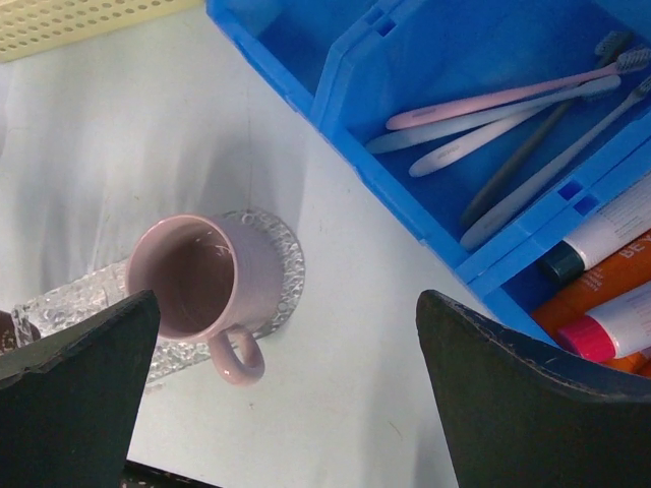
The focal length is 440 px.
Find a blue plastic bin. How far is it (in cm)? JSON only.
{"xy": [360, 60], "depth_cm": 26.6}
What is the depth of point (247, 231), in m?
0.355
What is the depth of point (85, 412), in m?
0.096
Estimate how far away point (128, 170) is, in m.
0.437
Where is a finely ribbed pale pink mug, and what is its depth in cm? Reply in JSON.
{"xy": [203, 261], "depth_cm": 39.0}
